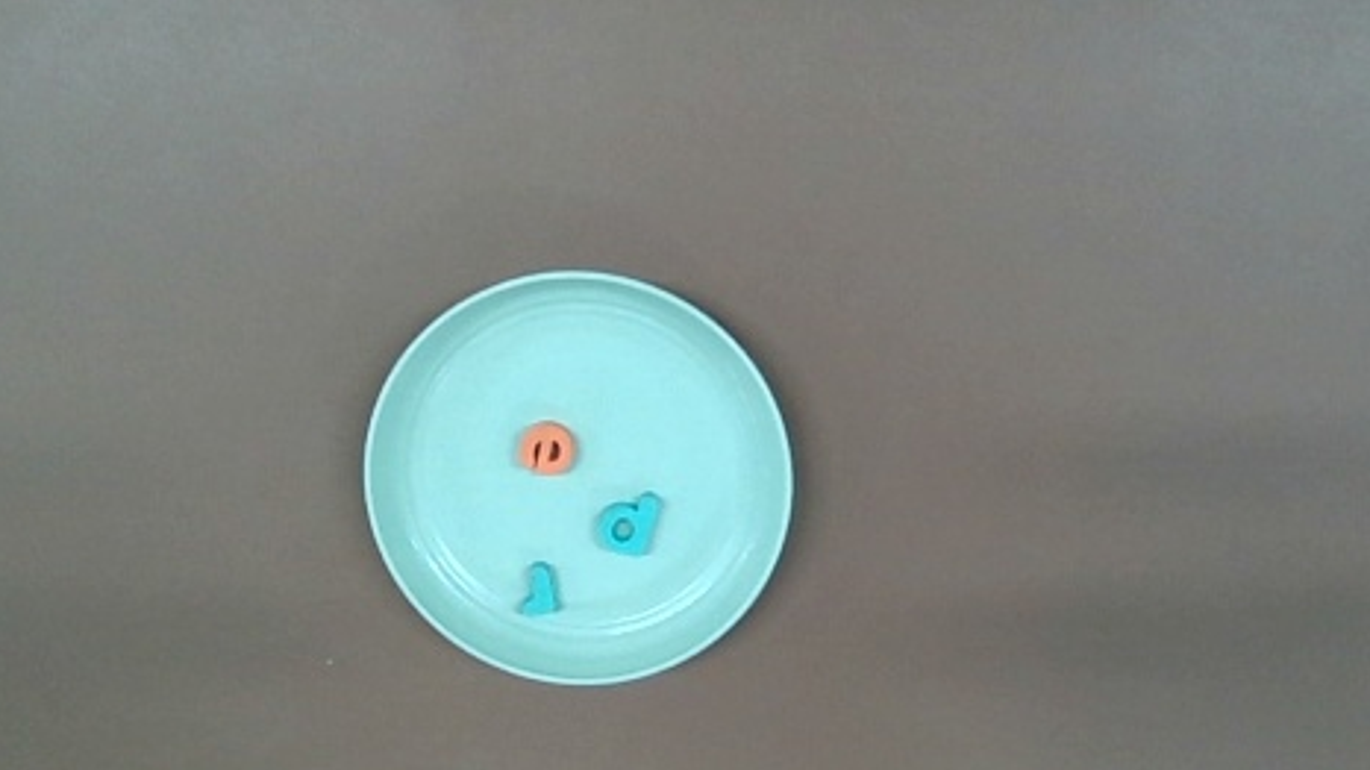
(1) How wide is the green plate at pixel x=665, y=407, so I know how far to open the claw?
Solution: 19.9 cm
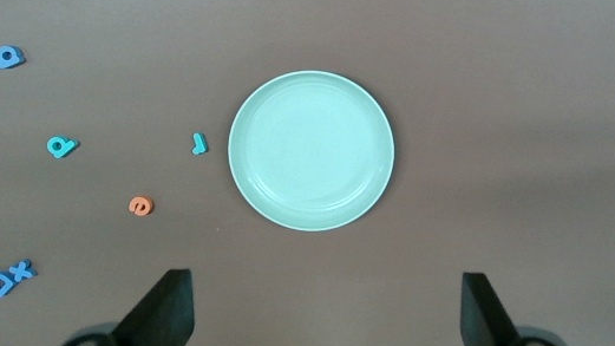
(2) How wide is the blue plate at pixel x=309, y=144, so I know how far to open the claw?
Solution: 19.8 cm
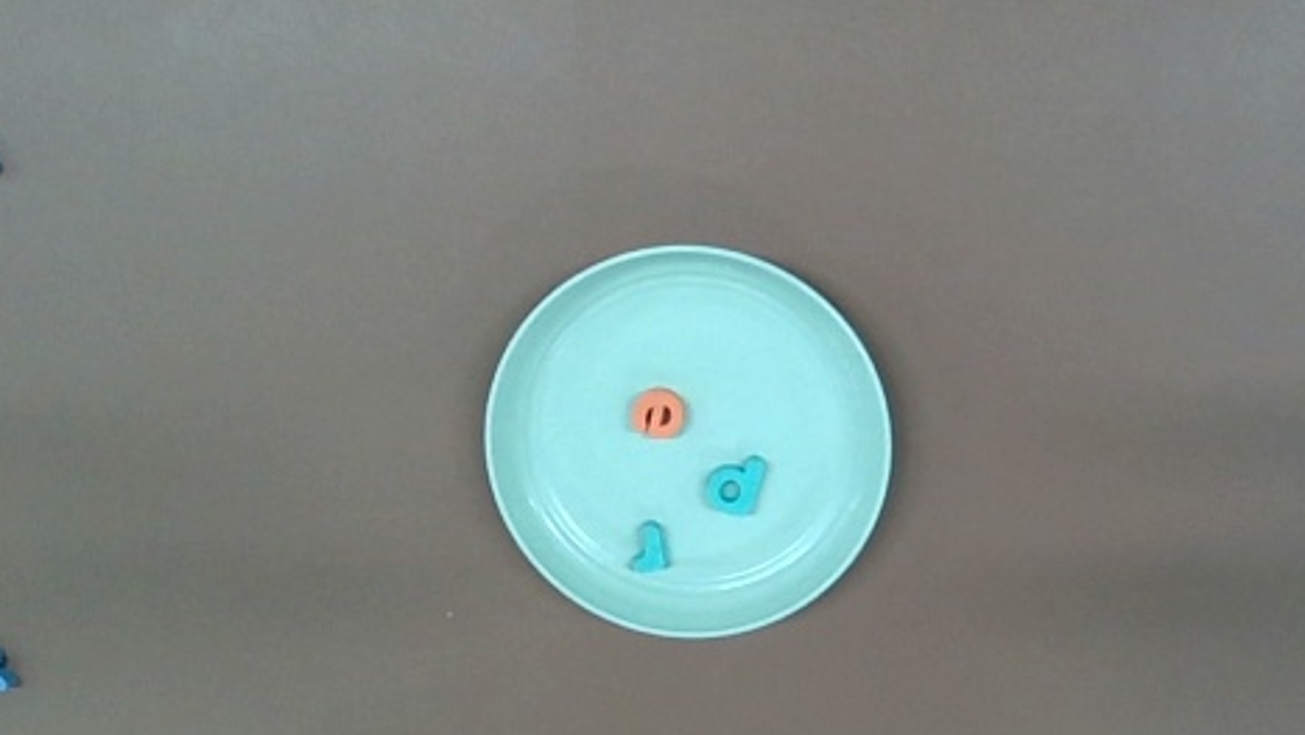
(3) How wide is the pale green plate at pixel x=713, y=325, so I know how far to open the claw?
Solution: 19.9 cm
